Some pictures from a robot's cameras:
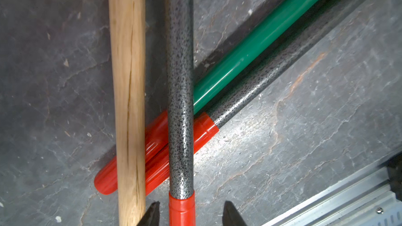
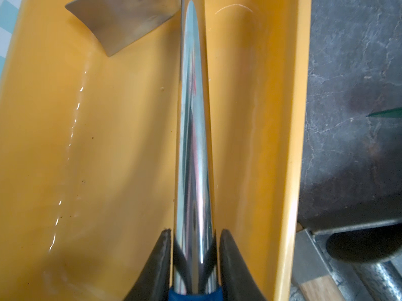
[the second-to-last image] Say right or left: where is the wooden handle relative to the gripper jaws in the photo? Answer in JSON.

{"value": "left"}

